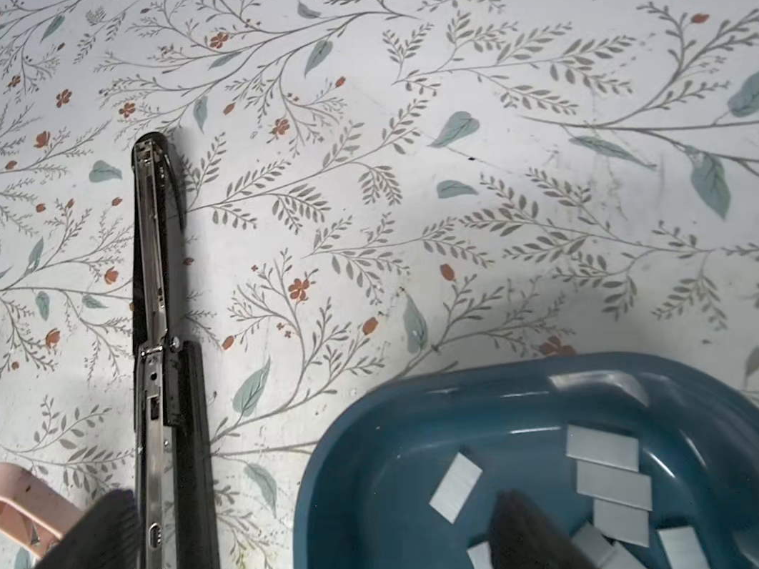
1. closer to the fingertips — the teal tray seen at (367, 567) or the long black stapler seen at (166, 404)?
the teal tray
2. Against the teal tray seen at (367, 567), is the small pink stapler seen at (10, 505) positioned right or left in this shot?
left
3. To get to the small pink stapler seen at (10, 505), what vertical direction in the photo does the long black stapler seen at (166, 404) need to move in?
down
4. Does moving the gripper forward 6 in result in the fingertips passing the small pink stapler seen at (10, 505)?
yes
